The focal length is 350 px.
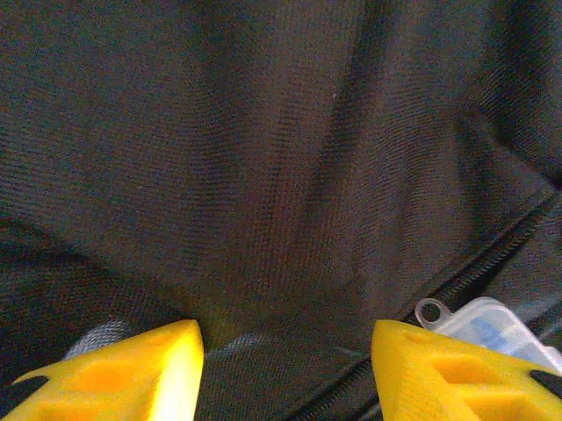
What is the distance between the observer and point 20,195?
0.240 ft

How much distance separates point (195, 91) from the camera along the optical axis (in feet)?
0.274

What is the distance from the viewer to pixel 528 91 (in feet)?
0.353

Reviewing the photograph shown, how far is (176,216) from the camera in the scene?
8.3cm

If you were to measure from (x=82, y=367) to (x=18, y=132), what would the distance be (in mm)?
51

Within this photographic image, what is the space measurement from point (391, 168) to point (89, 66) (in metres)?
0.082

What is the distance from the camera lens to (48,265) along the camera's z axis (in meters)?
0.083

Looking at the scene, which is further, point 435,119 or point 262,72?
point 435,119

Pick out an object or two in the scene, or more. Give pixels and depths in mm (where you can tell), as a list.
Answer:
- clear plastic box (487, 325)
- black backpack (264, 158): 85 mm
- zipper (492, 258): 110 mm

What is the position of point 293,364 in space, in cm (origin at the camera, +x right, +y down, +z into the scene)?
(0.4, 4.7, 10.3)

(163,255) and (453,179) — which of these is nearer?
(163,255)

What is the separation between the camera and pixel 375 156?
97 millimetres

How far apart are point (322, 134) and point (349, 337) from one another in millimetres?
61

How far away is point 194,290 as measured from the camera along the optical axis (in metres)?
0.088

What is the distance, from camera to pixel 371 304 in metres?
0.103

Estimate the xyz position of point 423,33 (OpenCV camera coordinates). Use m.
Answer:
(0.041, -0.050, 0.098)

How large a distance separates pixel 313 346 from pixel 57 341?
0.224ft
